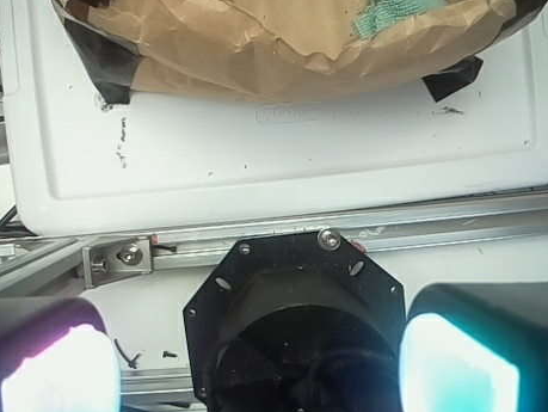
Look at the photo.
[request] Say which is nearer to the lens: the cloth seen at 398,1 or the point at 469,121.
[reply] cloth seen at 398,1
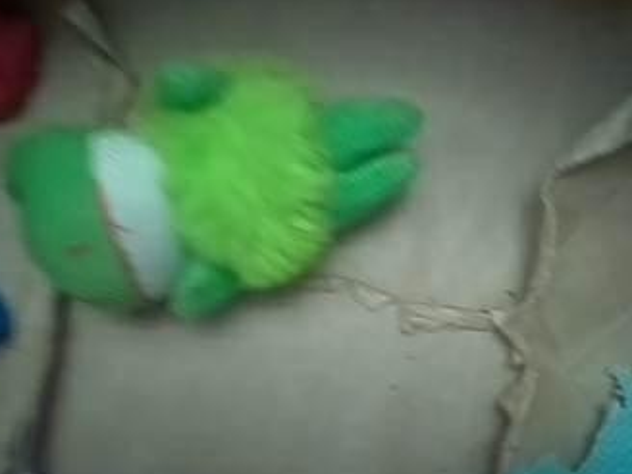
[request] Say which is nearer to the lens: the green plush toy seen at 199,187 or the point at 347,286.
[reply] green plush toy seen at 199,187
